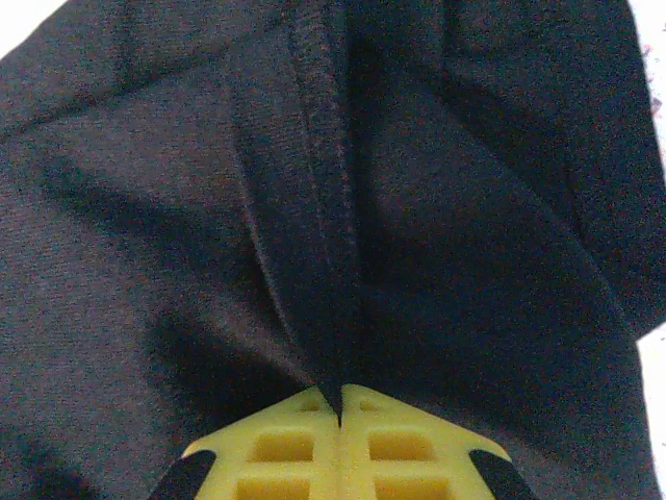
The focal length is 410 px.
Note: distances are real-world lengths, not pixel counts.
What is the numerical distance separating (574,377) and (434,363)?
1.30 inches

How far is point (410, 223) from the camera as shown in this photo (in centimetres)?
9.1

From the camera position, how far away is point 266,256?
0.268 ft

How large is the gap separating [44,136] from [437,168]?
85 millimetres

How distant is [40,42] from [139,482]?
10.2 cm

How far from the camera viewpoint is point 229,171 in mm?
85

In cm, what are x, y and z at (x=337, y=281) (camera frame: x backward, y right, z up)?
(-8.6, 0.1, -0.6)

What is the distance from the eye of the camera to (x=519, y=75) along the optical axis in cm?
9.3

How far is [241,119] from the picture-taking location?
0.08 metres

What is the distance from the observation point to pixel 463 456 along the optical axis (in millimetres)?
61

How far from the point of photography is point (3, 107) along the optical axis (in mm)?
90

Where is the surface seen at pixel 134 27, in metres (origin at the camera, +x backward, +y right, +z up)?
(-0.089, -0.044, 0.050)

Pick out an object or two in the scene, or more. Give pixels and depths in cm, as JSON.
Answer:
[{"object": "t-shirt", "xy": [312, 208], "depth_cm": 8.3}]

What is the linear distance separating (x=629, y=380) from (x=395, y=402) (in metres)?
0.06

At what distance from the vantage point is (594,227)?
96 mm
